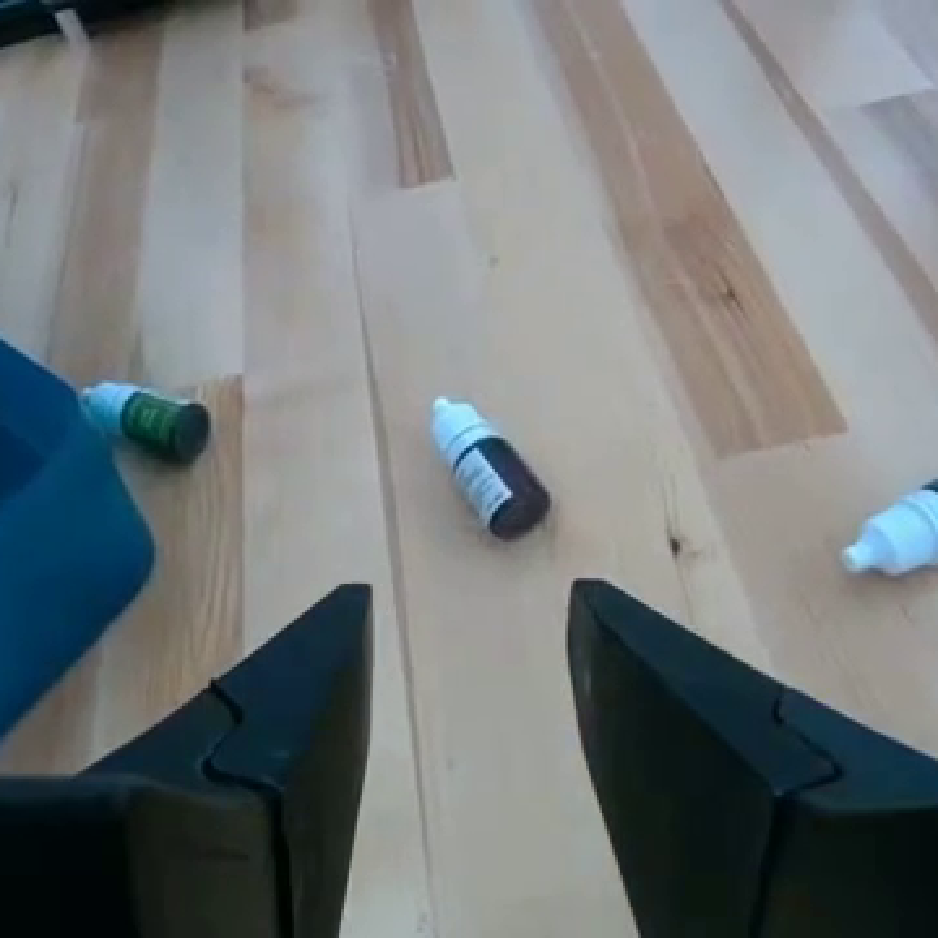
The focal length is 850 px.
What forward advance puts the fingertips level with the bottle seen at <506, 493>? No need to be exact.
11 cm
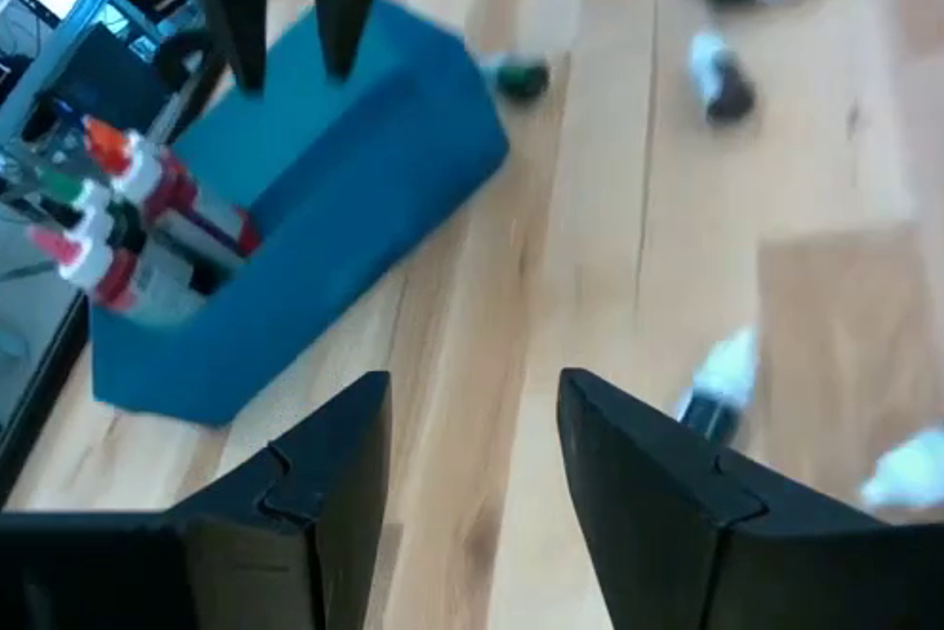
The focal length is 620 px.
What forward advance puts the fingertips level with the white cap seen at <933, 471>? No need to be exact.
3 cm
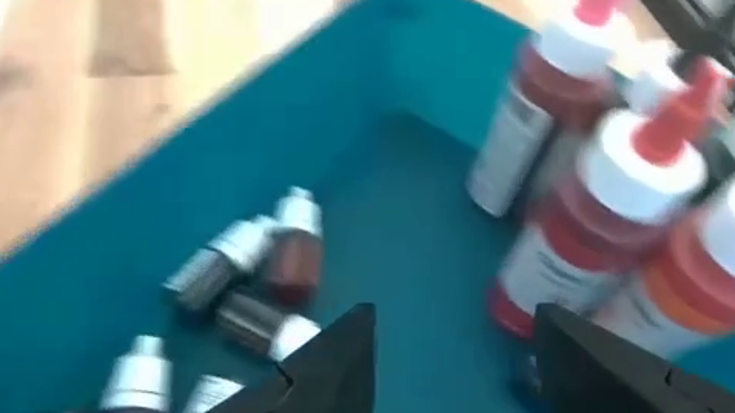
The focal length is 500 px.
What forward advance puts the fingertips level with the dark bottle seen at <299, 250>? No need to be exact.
8 cm
